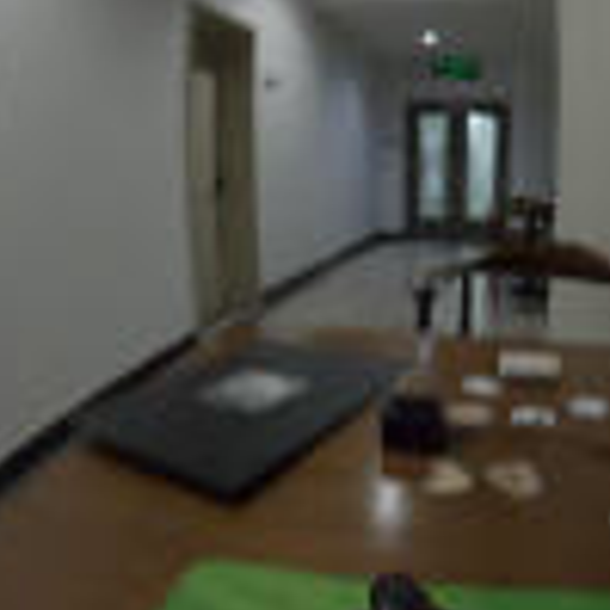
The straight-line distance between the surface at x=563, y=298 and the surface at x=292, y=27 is 332 centimeters.
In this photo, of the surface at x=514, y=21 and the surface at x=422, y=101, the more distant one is the surface at x=422, y=101.
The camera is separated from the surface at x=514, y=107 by 583 centimeters.
